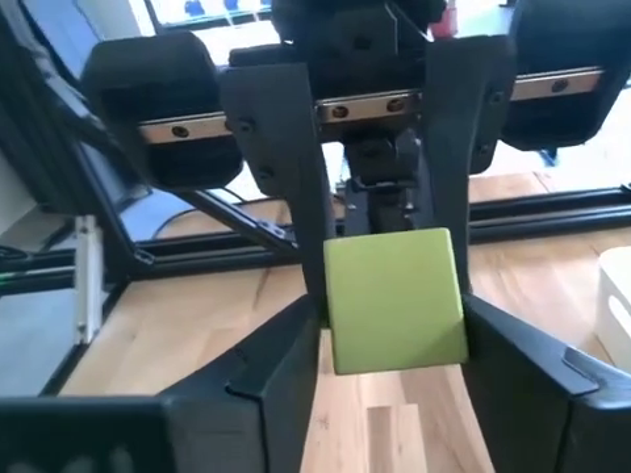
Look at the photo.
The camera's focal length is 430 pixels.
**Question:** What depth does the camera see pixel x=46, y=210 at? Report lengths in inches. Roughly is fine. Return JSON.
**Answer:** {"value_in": 118}

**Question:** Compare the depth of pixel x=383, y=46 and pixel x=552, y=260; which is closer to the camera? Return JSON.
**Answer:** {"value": "pixel x=383, y=46"}

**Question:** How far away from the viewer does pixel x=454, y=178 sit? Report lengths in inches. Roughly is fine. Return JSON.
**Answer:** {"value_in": 5}

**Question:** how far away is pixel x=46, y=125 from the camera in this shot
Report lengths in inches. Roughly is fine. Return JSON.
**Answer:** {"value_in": 19}

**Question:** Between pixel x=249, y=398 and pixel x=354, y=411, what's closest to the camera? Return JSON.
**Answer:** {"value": "pixel x=249, y=398"}

